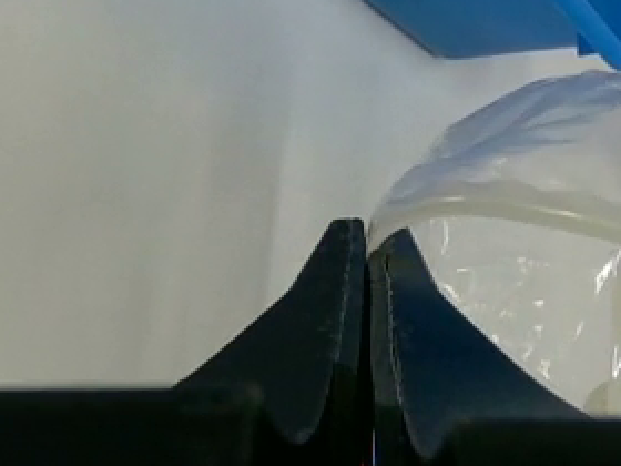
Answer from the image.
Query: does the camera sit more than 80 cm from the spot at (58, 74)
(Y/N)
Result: N
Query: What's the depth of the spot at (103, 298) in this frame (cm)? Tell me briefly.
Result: It's 35.1 cm away.
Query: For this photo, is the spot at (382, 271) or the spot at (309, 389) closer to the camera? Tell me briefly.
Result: The spot at (309, 389) is nearer the lens.
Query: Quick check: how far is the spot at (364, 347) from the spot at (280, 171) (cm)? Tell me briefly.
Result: It comes to 34.3 cm.
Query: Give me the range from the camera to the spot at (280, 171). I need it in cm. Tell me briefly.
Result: I'd estimate 43.8 cm.
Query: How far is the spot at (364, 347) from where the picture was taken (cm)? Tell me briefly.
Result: 9.8 cm.
